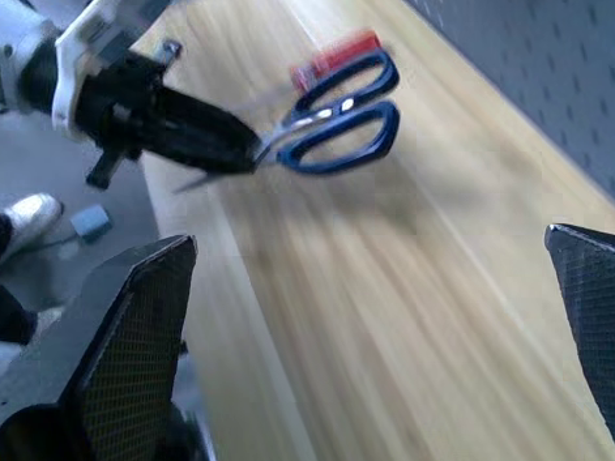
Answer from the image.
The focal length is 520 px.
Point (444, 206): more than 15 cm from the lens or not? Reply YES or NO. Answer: YES.
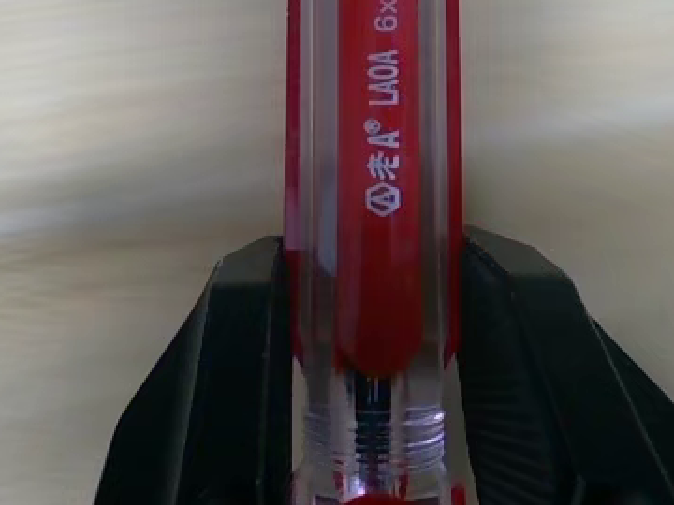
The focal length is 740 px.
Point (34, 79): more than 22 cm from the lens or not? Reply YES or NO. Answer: NO.
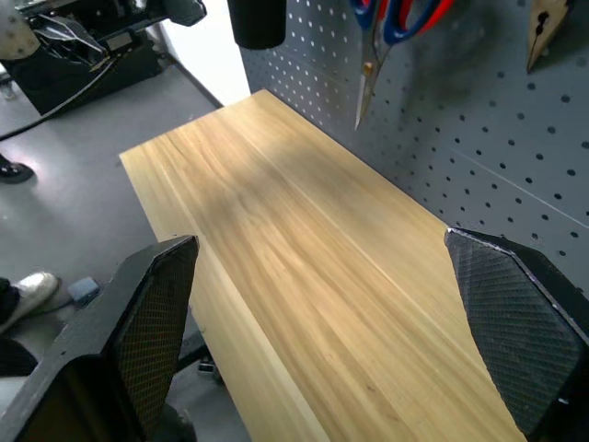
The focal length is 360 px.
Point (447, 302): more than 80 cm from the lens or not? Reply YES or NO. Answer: NO.
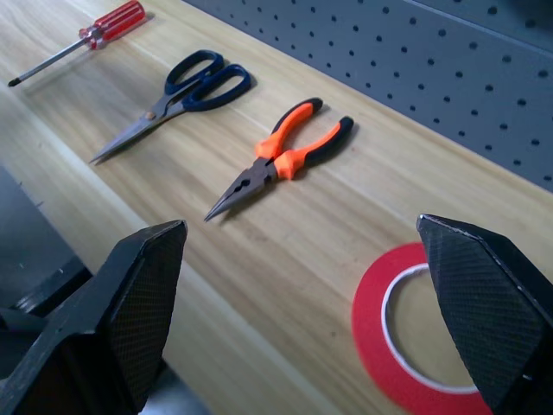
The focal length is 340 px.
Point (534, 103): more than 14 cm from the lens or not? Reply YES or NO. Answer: YES.
